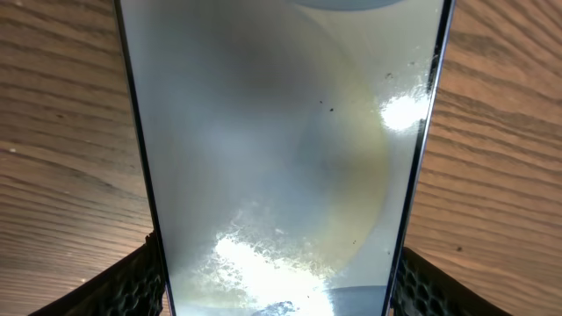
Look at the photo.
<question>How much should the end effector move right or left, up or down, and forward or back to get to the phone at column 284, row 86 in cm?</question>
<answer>0.2 cm to the right, then 5.8 cm up, then 0.1 cm back</answer>
